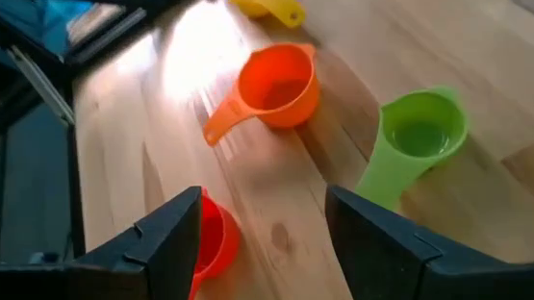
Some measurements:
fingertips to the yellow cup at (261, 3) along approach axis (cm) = 34.1
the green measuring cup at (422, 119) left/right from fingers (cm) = right 16.1
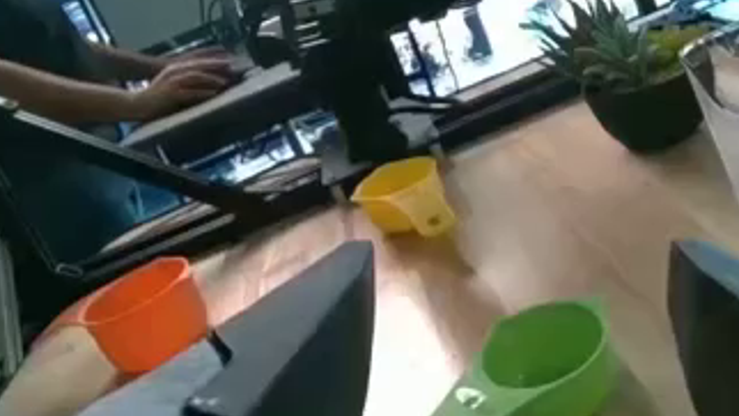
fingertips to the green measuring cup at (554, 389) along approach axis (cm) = 17.5
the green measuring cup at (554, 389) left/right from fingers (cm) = right 3.1
